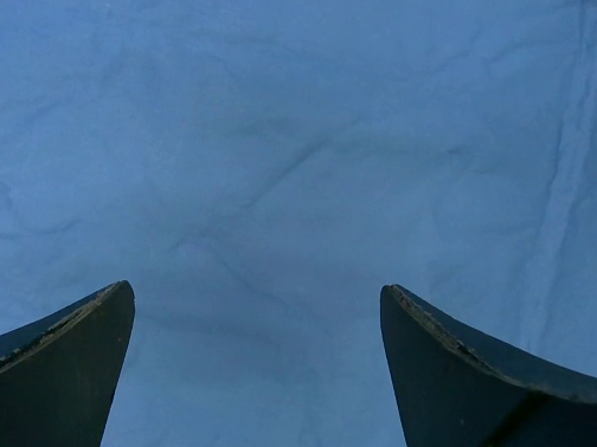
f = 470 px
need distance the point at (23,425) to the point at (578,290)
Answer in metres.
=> 0.370
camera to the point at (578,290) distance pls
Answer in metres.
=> 0.348
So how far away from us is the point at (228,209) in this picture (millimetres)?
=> 290
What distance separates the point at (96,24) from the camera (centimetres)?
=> 26.4
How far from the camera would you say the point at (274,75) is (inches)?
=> 11.3
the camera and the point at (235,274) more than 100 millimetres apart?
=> Yes.
